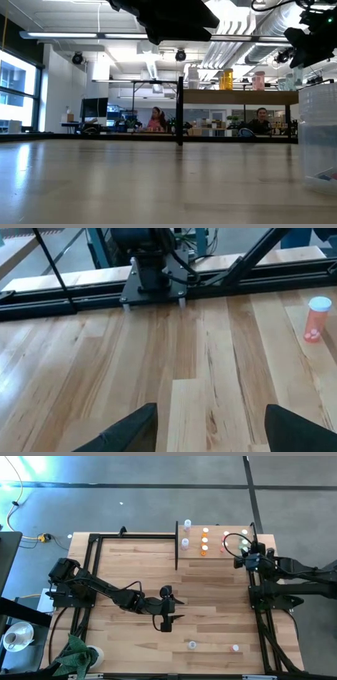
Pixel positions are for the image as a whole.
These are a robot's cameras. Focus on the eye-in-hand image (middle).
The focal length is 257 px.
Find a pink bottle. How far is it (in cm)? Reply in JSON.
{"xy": [316, 318], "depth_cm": 35.6}
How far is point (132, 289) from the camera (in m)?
0.508
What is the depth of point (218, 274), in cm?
52.3
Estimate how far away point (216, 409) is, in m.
0.322
